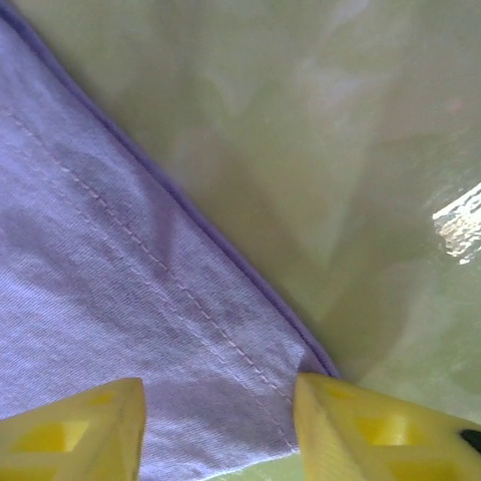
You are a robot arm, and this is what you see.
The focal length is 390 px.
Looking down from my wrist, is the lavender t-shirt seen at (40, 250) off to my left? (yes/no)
yes
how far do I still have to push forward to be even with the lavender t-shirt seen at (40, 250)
2 cm or so.
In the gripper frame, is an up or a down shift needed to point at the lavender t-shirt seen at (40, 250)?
Move the gripper up.
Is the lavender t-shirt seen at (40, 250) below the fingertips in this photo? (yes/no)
No.
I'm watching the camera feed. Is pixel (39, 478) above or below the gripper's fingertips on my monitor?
In the photo, pixel (39, 478) is below the gripper's fingertips.
